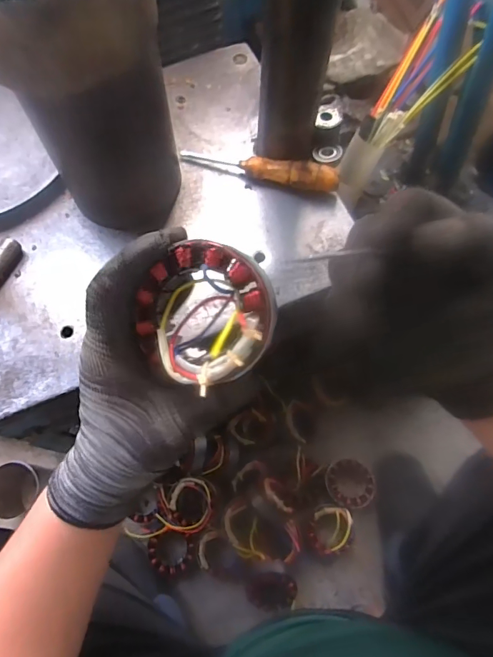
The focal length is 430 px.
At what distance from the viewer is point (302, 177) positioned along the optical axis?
50.0 cm

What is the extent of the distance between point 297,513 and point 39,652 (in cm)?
55.7

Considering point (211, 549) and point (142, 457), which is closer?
point (142, 457)

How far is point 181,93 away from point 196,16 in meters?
0.189

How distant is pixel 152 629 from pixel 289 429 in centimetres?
41.1

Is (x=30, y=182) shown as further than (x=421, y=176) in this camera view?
No

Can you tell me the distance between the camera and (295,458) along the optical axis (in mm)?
752

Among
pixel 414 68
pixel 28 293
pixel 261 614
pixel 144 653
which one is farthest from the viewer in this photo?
pixel 261 614

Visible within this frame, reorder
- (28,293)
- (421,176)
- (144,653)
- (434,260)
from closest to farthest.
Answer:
(434,260), (144,653), (28,293), (421,176)

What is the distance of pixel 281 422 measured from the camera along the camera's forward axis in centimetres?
77.0

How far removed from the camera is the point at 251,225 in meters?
0.508

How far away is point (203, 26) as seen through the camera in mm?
679

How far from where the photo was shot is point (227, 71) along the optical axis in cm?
58.6

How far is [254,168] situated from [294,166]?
0.045m

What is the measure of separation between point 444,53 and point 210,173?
0.273 metres

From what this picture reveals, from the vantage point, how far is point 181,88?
0.572 m

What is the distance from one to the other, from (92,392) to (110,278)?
0.070 meters

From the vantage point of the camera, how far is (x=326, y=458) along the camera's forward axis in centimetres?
84.3

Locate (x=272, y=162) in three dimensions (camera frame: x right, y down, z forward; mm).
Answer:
(28, -187, 500)

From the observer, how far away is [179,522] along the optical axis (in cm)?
71.5

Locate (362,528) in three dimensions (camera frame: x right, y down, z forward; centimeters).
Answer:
(20.6, 35.9, 76.7)

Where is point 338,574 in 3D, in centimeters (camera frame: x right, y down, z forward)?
(16.0, 43.2, 74.4)

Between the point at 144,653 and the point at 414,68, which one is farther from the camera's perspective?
the point at 414,68
